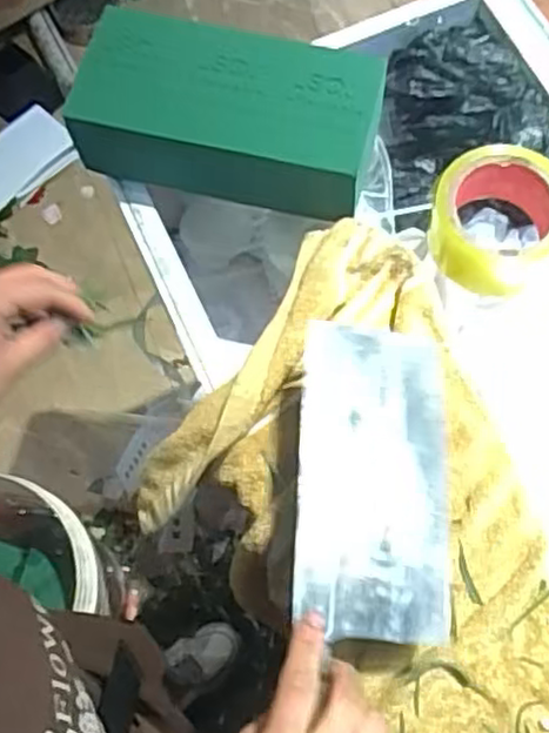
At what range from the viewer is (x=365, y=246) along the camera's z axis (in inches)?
23.62

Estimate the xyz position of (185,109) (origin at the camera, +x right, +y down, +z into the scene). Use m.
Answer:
(-0.067, -0.193, 0.602)

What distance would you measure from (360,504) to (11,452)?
1.024m

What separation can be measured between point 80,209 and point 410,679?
1.260 meters

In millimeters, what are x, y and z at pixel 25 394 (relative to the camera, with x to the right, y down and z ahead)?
(-440, 50, 1404)

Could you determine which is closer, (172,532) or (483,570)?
(483,570)

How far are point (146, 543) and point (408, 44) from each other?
88.1 centimetres

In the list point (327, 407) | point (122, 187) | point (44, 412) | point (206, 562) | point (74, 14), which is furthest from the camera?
point (74, 14)

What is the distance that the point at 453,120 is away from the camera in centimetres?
69.3

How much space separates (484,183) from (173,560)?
34.02 inches

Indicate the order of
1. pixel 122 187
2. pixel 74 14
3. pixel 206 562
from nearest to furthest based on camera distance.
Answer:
pixel 122 187 < pixel 206 562 < pixel 74 14

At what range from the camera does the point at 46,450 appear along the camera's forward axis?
1386 millimetres

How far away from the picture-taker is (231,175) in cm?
61.2

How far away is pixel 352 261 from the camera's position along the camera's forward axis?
23.75 inches

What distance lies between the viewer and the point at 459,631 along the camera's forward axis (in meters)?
0.510

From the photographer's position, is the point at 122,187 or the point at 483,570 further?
the point at 122,187

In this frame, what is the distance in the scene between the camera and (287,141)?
583 mm

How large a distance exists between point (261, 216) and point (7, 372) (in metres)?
0.317

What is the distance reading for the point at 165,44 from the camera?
0.620 meters

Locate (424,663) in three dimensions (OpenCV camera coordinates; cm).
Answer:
(9.8, 19.4, 50.3)

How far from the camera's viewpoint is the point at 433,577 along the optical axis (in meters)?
0.480

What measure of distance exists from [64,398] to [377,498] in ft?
3.280

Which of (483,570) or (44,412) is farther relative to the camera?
(44,412)
